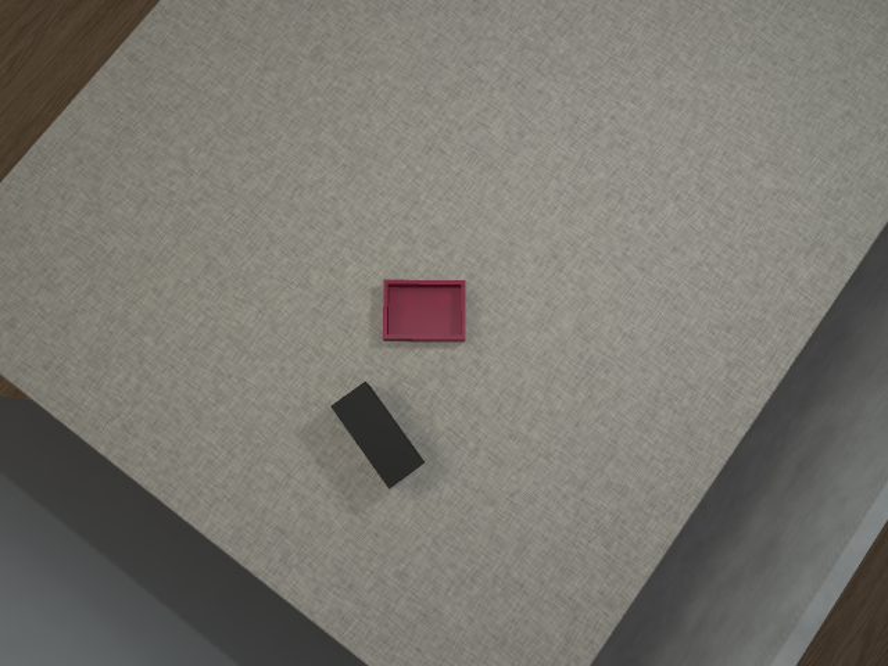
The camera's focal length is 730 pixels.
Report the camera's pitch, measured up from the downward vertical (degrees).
9 degrees

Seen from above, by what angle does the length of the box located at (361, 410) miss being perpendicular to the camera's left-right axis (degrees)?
37 degrees

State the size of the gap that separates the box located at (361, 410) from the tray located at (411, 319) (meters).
0.058 meters

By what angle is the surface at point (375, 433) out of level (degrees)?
0 degrees

